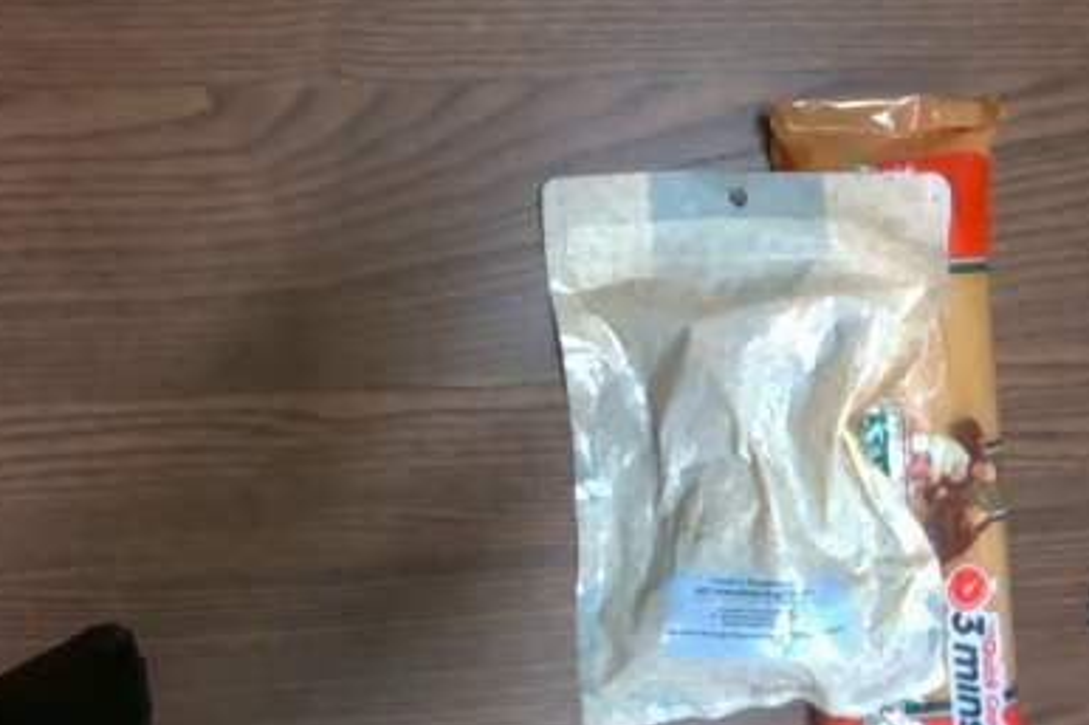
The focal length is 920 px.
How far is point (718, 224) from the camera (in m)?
0.380
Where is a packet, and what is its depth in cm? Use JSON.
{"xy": [746, 283], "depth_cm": 37.4}
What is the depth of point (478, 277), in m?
0.379
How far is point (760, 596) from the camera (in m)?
0.355
